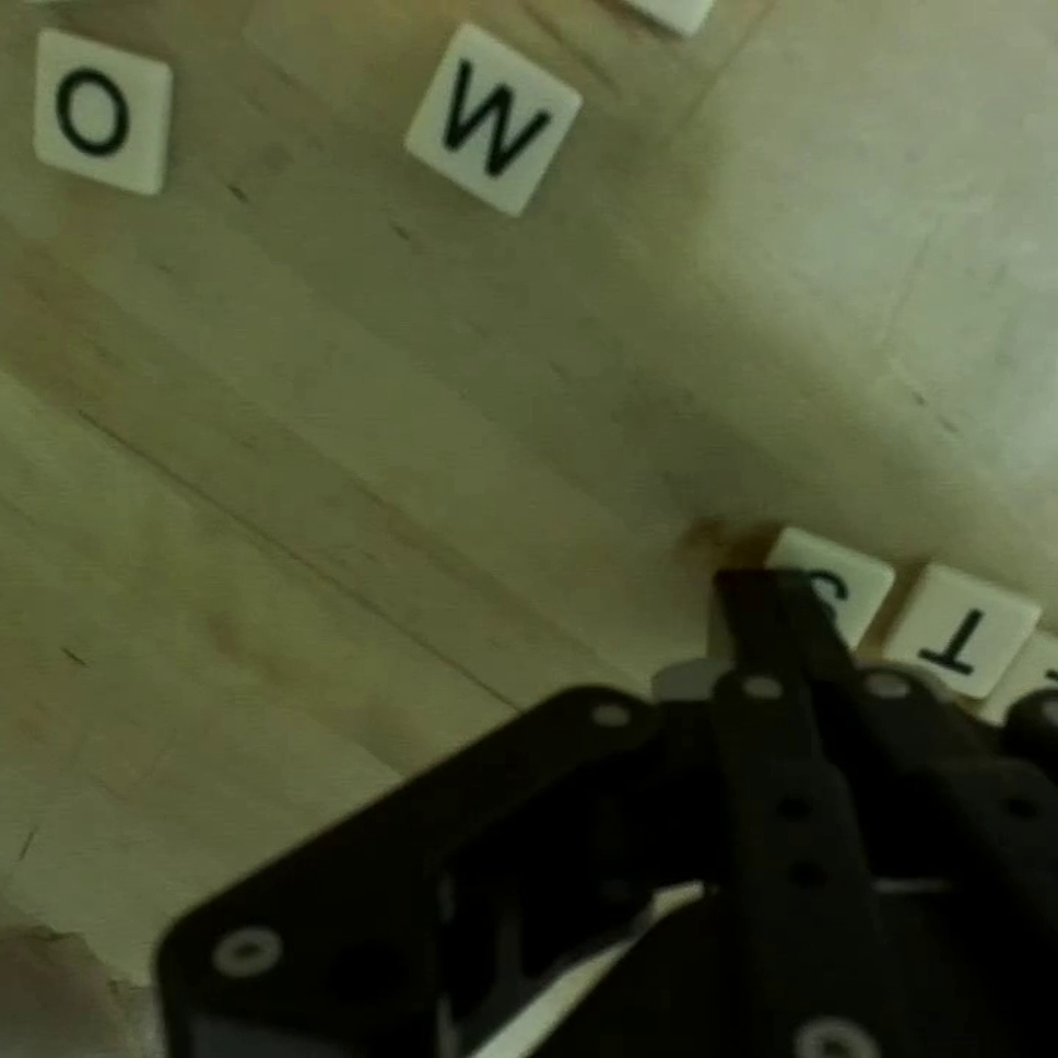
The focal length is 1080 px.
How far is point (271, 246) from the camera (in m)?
0.163
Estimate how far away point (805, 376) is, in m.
0.159
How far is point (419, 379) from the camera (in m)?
0.169
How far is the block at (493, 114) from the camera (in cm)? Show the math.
True span: about 1.9 cm
Opposite edges: (453, 181), (527, 59)
Apparent span = sqrt((527 - 453)^2 + (181 - 59)^2) = 143 px
Distance = focal length * true span / apparent span = 1080 * 1.9 / 143 = 14.3 cm
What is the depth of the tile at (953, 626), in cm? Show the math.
True span: about 1.9 cm
Opposite edges: (907, 603), (1014, 656)
Apparent span = sqrt((1014 - 907)^2 + (656 - 603)^2) = 119 px
Distance = focal length * true span / apparent span = 1080 * 1.9 / 119 = 17.2 cm
